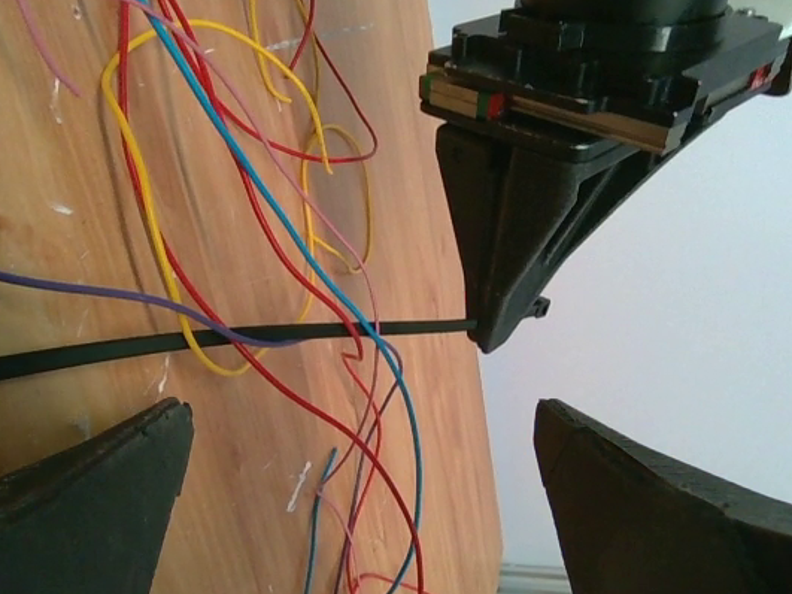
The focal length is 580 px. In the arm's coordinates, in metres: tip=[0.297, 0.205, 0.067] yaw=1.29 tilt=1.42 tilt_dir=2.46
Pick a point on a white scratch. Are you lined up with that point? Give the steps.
White scratch: at (290, 509)
Where the gripper would land if it went straight down: (179, 420)
Gap right in the image ~ 0.071 m
Gap up in the image ~ -0.025 m
Image right, in the arm's axes = (cos(yaw), sin(yaw)) = (cos(1.29), sin(1.29)) = (0.277, 0.961)
Image up, in the arm's axes = (-sin(yaw), cos(yaw)) = (-0.961, 0.277)
Move = gap right * image right + gap up * image up = 0.071 * (0.277, 0.961) + (-0.025) * (-0.961, 0.277) = (0.044, 0.061) m
New position = tip + move = (0.297, 0.205) + (0.044, 0.061) = (0.341, 0.266) m
Distance to move = sqrt(0.044**2 + 0.061**2) = 0.075 m
Lined up (within 0.02 m)? 0.075 >= 0.02, so no
